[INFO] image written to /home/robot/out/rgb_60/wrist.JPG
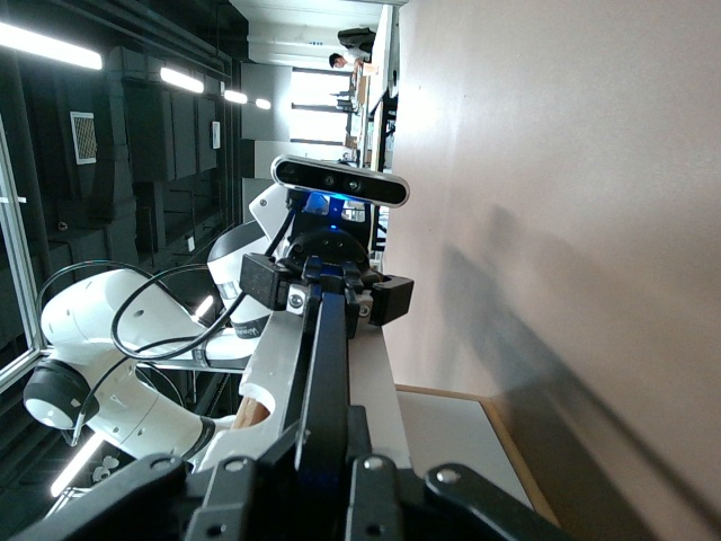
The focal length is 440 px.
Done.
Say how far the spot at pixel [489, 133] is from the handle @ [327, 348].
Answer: 0.357 metres.
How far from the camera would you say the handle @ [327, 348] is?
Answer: 0.174 metres.
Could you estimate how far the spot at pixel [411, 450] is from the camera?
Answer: 0.335 metres.
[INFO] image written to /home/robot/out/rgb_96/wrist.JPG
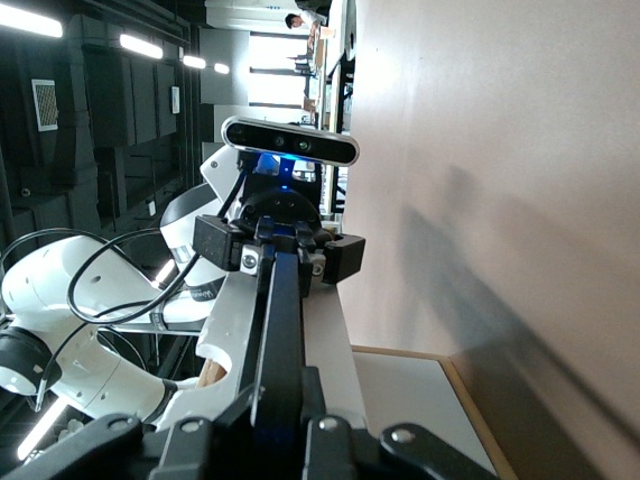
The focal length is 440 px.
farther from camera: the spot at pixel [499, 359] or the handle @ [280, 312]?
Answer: The spot at pixel [499, 359].
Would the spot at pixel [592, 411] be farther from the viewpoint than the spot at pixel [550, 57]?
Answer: No.
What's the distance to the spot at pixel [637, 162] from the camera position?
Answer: 0.184 metres.
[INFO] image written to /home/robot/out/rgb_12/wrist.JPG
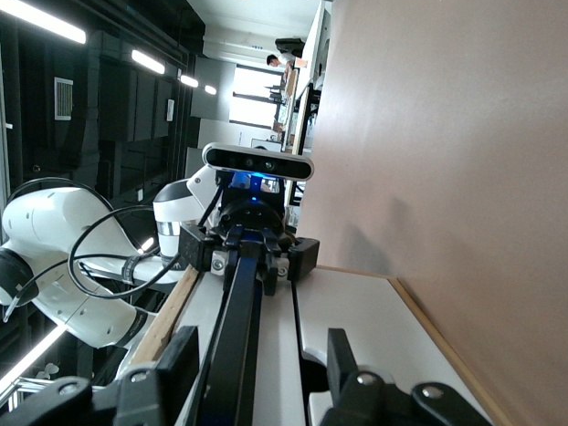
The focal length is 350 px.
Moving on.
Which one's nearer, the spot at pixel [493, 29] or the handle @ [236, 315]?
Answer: The handle @ [236, 315].
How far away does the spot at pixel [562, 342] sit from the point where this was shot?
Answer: 0.168 metres.
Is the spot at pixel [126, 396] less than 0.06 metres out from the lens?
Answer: No.
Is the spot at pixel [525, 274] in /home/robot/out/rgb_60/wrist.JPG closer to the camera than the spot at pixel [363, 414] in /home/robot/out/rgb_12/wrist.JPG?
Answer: No.
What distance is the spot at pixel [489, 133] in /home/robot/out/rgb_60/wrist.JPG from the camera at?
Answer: 0.450 metres.
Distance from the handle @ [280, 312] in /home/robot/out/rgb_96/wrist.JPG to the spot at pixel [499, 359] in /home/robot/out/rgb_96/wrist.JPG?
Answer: 0.204 metres.
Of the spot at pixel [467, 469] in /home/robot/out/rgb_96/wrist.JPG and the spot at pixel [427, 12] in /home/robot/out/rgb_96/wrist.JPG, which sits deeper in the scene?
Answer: The spot at pixel [427, 12] in /home/robot/out/rgb_96/wrist.JPG.
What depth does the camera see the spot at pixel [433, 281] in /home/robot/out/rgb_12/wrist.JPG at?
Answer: 0.301 metres.
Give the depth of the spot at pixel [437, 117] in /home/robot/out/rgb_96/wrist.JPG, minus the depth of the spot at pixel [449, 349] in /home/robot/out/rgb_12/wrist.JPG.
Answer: 0.213 metres.
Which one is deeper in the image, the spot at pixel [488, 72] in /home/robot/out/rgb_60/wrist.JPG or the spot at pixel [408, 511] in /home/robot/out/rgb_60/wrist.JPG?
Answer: The spot at pixel [488, 72] in /home/robot/out/rgb_60/wrist.JPG.
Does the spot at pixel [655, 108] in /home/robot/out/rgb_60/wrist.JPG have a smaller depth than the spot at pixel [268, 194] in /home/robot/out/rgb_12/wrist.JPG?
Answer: Yes.
